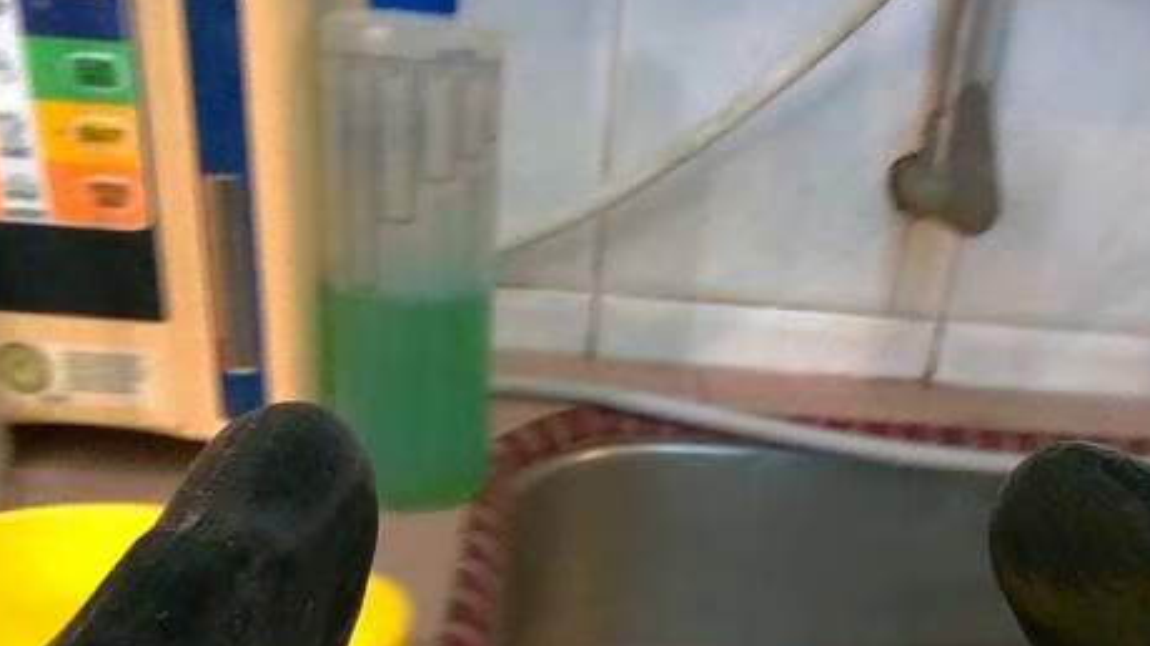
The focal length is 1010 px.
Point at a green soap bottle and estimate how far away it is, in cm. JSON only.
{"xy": [407, 73], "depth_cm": 31.4}
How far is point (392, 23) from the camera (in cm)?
31.6
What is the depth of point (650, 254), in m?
0.531
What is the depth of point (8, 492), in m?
0.350
